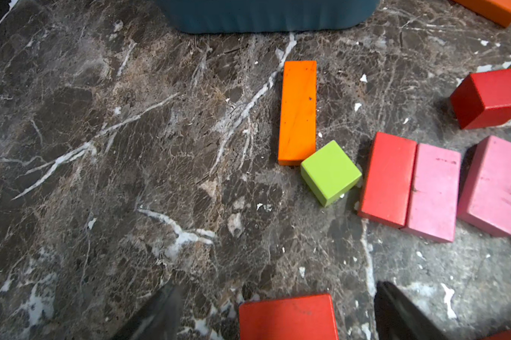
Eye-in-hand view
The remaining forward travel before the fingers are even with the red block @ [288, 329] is 3.0 centimetres.
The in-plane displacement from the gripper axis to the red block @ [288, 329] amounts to 0.9 centimetres right and 7.4 centimetres down.
